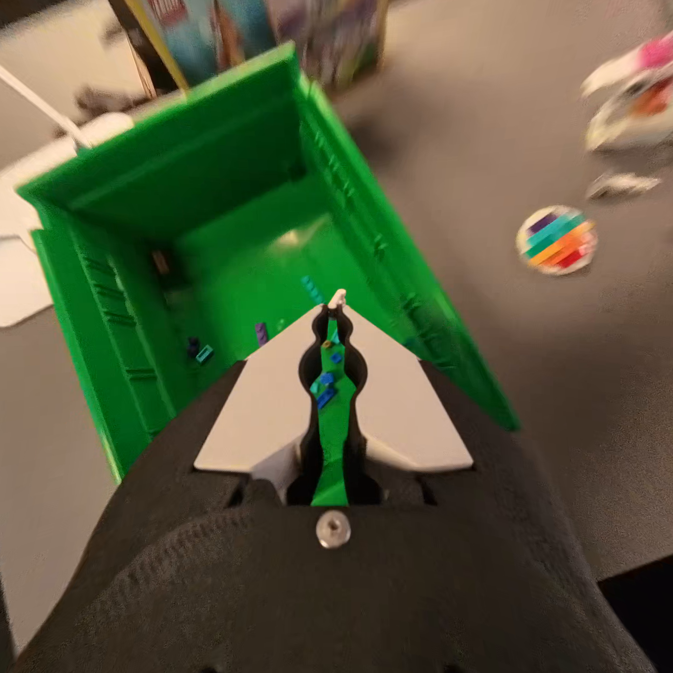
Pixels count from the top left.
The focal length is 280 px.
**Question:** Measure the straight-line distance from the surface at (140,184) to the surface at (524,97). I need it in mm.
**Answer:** It's about 370 millimetres.

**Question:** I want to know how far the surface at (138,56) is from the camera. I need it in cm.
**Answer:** It's 32.4 centimetres away.

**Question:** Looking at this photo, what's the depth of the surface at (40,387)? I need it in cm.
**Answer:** Around 27.9 centimetres.

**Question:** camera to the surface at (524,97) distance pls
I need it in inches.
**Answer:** It's 11.2 inches away.

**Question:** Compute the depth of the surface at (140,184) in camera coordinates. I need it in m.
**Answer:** That's 0.222 metres.

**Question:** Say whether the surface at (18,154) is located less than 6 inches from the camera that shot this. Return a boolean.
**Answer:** false

